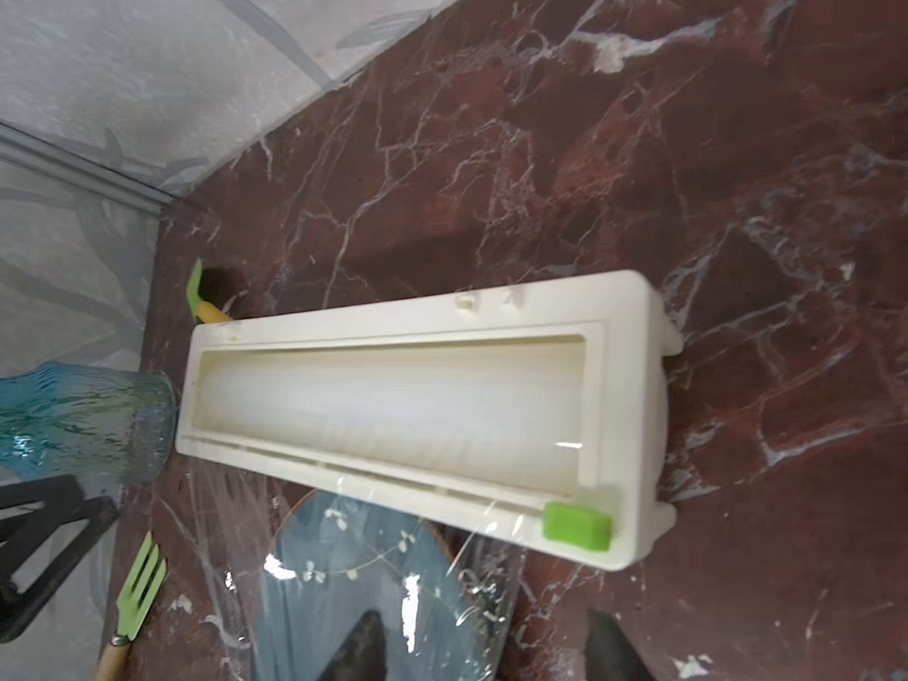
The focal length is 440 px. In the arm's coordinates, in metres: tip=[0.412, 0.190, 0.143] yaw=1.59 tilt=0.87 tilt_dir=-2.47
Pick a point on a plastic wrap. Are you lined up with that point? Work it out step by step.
Plastic wrap: at (318, 558)
Spot straight below the gripper: (657, 542)
Offset right in the picture: about -0.232 m
Offset up in the picture: about -0.031 m
Picture right, in the arm's axes = (cos(yaw), sin(yaw)) = (cos(1.59), sin(1.59)) = (-0.019, 1.000)
Picture up, in the arm's axes = (-sin(yaw), cos(yaw)) = (-1.000, -0.019)
Move = offset right * picture right + offset up * picture up = -0.232 * (-0.019, 1.000) + (-0.031) * (-1.000, -0.019) = (0.035, -0.231) m
New position = tip + move = (0.412, 0.190) + (0.035, -0.231) = (0.447, -0.041) m
Length of the move = sqrt(0.035^2 + (-0.231)^2) = 0.234 m
Lined up (within 0.02 m)? 0.234 >= 0.02, so no
